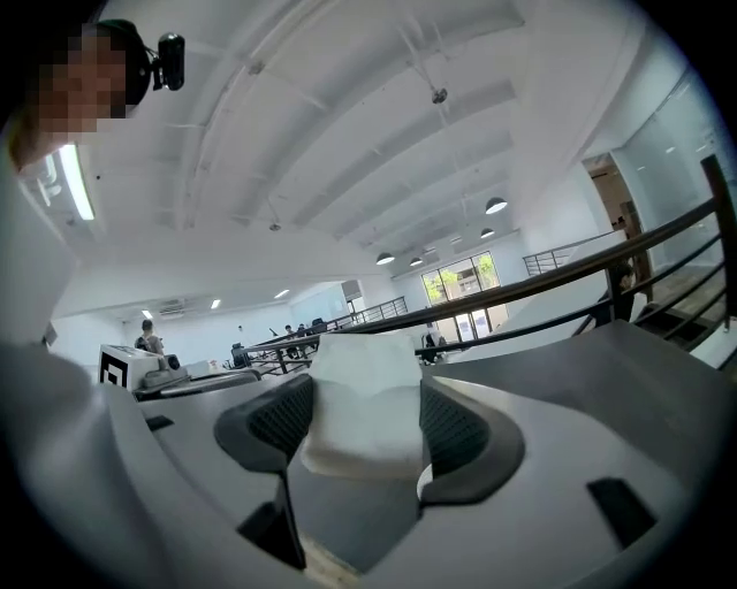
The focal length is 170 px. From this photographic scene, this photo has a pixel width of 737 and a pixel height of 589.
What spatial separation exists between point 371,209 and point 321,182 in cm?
190.7

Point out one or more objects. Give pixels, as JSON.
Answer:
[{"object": "tissue", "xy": [359, 374]}]

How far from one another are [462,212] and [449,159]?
270.1 cm

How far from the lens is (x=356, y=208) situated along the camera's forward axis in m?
4.687

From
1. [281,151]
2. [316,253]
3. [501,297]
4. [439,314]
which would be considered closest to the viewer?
[501,297]

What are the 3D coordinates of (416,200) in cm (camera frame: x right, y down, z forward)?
(142.1, -274.2, 473.4)

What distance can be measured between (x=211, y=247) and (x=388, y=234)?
5.331 m

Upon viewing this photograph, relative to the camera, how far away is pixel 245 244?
3658 millimetres

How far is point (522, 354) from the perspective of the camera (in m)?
0.594

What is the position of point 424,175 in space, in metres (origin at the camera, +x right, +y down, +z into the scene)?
(1.456, -3.064, 3.926)

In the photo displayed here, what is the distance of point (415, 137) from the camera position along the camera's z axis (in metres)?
2.639

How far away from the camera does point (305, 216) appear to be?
4.314m

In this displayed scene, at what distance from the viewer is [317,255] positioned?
515.0cm

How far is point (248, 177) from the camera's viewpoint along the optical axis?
2.442m

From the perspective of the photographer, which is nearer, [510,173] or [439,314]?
[439,314]

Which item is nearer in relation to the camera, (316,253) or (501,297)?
(501,297)

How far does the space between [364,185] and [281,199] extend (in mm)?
1966

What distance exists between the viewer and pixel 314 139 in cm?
209.3
